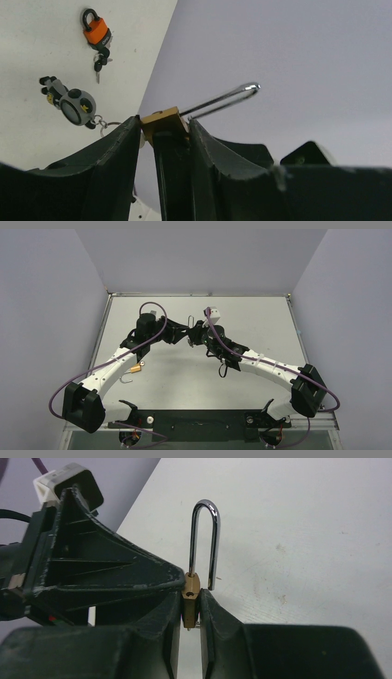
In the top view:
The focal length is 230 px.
Relative to the gripper, how far over to the left or right is the orange padlock seen at 96,31?
[A] left 12.8 centimeters
[B] right 12.8 centimeters
A

Tool tip moves 20 centimeters along its heading. Still short of the orange padlock seen at 96,31 afterwards?
[A] Yes
[B] No
A

